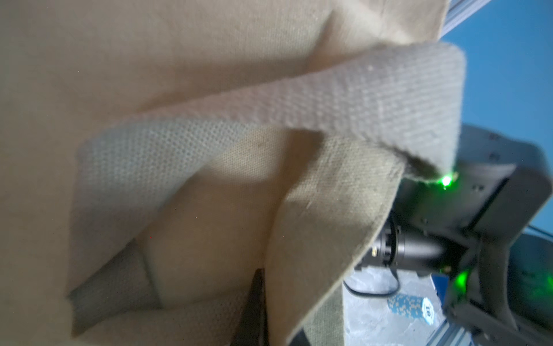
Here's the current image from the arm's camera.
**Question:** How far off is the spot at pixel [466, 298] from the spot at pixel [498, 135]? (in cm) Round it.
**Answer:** ~12 centimeters

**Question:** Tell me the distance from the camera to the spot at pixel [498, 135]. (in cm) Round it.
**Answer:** ~14 centimeters

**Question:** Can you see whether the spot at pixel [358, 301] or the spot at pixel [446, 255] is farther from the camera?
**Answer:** the spot at pixel [358, 301]

